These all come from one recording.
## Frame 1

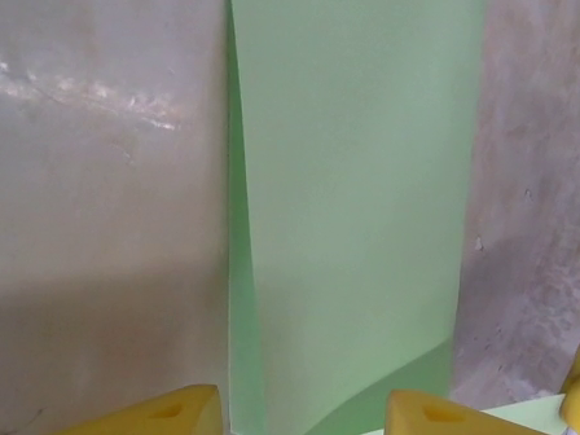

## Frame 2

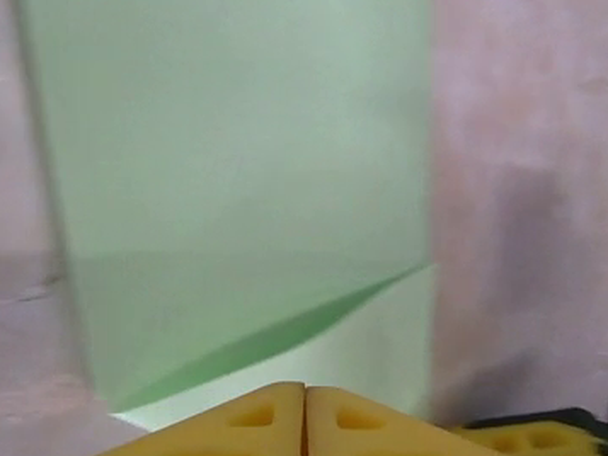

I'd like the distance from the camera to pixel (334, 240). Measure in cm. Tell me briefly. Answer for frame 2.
I'd estimate 16.7 cm.
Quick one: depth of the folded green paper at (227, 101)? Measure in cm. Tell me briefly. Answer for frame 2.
Estimated at 13.7 cm.
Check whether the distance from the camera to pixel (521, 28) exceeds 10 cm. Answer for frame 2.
Yes
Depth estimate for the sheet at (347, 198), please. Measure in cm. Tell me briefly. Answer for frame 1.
Around 11.9 cm.
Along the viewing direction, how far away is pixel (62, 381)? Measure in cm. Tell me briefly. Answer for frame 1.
The camera is 8.0 cm from pixel (62, 381).
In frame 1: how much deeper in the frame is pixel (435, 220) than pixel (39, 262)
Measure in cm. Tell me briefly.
8.6 cm behind.
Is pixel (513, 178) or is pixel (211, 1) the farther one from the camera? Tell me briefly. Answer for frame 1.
I think pixel (513, 178).
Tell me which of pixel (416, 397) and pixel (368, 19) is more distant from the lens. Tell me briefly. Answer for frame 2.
Pixel (416, 397) is farther.
